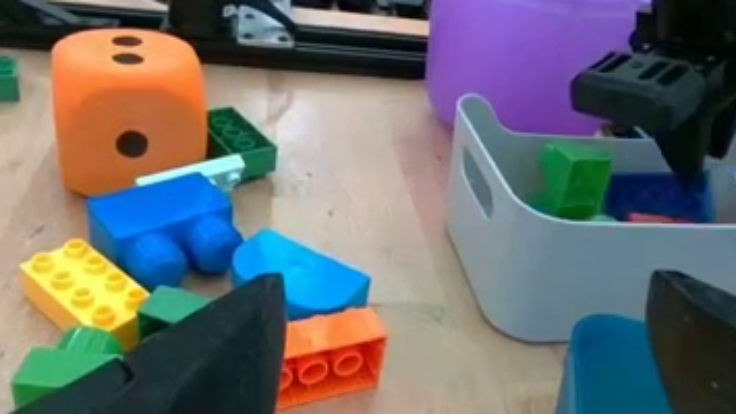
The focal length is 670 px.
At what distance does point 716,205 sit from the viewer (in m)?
0.422

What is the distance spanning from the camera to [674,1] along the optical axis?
1.057 feet

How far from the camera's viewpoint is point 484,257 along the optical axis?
34.7 cm

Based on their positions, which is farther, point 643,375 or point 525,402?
point 525,402

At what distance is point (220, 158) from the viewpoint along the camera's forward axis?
15.68 inches

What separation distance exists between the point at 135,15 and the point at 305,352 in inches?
17.87

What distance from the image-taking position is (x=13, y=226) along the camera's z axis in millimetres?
372

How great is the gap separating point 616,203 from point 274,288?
36.8 cm

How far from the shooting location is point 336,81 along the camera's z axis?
0.595 meters

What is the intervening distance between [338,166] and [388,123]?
0.286 feet

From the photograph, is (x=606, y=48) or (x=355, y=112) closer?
(x=606, y=48)

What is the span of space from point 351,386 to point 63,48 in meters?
0.247

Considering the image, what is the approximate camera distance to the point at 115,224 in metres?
0.334

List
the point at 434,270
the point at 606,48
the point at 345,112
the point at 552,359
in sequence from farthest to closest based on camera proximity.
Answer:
the point at 345,112 → the point at 606,48 → the point at 434,270 → the point at 552,359

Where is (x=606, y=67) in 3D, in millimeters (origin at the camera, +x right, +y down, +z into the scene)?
(119, -70, 327)

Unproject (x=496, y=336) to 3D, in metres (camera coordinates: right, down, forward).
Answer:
(0.067, 0.067, 0.347)

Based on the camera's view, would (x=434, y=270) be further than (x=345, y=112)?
No

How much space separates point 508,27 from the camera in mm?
449

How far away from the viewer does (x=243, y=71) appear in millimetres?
589

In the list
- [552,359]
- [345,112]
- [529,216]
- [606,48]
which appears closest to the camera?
[529,216]

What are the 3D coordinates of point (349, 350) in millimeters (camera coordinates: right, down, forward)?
(-8, 62, 294)

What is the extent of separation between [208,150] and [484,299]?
0.202 m

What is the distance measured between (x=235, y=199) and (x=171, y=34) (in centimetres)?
23.5
